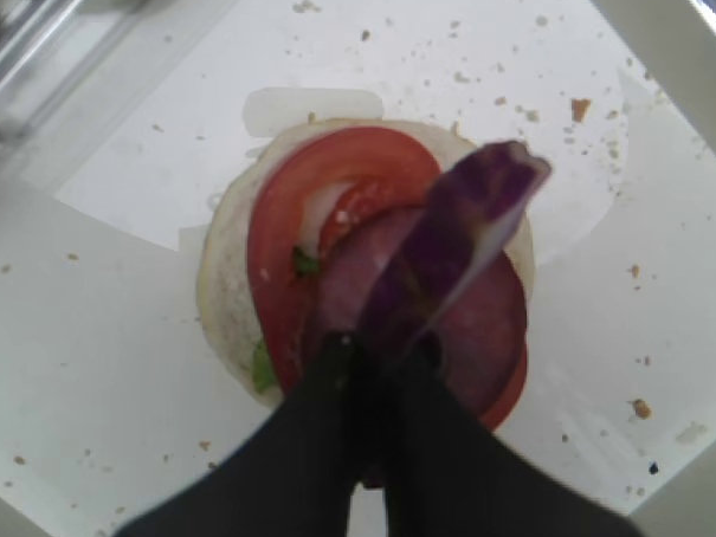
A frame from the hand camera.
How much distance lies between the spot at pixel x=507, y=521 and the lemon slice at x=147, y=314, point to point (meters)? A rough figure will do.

I don't see a lemon slice.

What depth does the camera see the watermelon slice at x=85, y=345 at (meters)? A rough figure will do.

I don't see a watermelon slice.

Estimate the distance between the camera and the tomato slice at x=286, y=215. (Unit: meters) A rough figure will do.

approx. 0.14 metres

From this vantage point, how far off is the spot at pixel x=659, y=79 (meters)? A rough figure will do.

approx. 0.17 metres

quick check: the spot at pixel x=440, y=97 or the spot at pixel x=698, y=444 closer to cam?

the spot at pixel x=440, y=97

